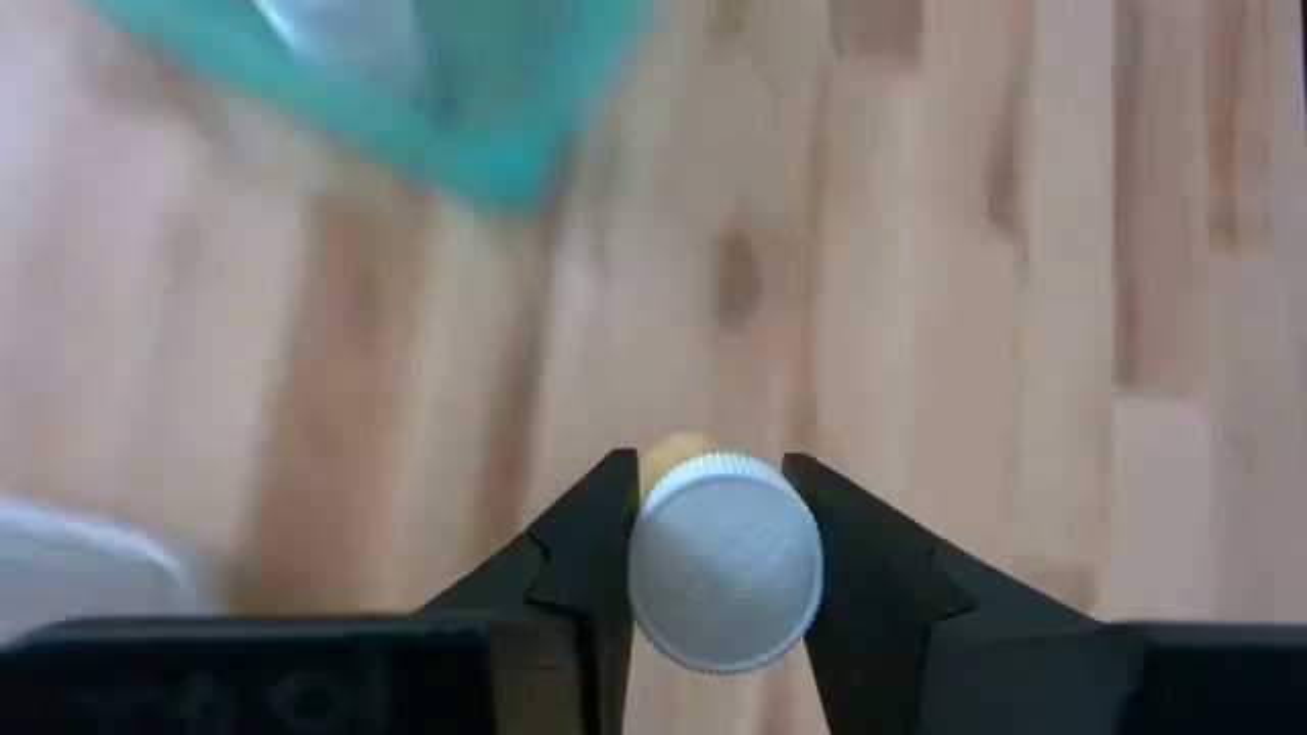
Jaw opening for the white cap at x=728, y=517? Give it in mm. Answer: 25 mm
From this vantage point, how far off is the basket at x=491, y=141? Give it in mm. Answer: 263 mm
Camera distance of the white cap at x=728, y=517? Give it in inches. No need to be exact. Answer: 3 in
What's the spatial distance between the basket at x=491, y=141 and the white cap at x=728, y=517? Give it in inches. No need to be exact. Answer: 9 in
